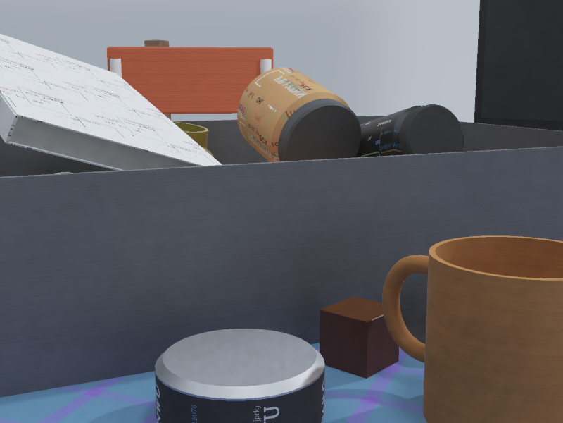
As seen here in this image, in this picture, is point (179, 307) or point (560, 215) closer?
point (179, 307)

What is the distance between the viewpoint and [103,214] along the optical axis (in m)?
0.41

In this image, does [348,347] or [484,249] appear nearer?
[484,249]

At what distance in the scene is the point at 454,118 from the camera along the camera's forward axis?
63.7 cm

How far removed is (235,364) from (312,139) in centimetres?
33.7

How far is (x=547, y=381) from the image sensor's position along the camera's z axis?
0.33m

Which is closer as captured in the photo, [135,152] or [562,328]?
[562,328]

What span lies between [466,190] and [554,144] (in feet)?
0.76

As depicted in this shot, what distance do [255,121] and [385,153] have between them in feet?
0.42

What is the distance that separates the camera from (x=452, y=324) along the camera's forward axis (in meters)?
0.35

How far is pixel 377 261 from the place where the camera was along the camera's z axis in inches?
19.37

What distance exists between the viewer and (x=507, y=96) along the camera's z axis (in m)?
0.89

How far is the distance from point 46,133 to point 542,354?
32.4 centimetres

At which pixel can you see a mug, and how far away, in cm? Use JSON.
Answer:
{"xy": [487, 328], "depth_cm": 33.2}

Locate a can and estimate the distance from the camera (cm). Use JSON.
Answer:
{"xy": [240, 378], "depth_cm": 34.1}

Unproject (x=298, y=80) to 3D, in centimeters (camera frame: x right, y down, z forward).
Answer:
(1.6, -12.3, 69.2)

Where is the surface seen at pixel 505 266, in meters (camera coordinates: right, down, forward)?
(0.124, 0.031, 0.407)

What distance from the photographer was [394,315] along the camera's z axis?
418 mm

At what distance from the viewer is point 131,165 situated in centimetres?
51.5
